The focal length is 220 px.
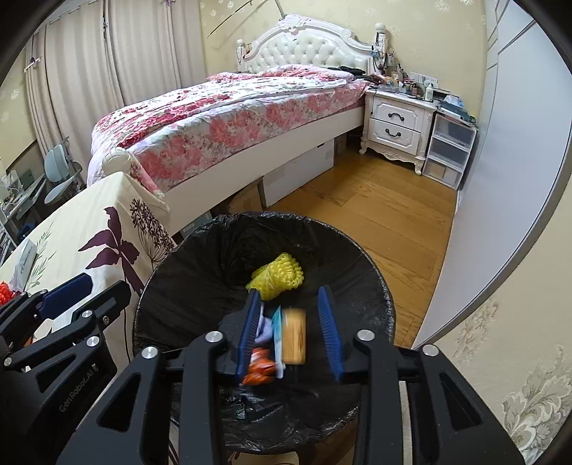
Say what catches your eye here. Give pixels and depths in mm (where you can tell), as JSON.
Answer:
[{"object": "black plastic bag", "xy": [200, 258], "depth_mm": 272}, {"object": "yellow foam net wad", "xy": [277, 275]}]

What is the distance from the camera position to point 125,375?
47mm

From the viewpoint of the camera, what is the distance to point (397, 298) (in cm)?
78.1

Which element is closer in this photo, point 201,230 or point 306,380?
point 306,380

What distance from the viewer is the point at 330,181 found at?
1.36m

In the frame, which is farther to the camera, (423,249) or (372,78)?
(372,78)

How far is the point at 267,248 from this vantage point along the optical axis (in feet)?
1.00

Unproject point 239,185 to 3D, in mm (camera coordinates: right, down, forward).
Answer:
(-211, -235, 904)

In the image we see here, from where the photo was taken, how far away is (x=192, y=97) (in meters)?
0.87

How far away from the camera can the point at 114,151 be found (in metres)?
0.42

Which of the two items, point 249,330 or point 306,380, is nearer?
point 249,330

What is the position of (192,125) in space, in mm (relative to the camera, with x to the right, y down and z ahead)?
(-316, -379, 599)

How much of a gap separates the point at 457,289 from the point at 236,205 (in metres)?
0.92

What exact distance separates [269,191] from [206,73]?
2.71 meters

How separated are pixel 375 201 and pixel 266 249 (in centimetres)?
107.6

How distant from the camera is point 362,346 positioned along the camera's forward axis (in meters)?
0.07

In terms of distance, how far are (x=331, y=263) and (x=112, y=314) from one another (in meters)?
0.23

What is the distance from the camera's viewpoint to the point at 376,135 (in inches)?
56.49
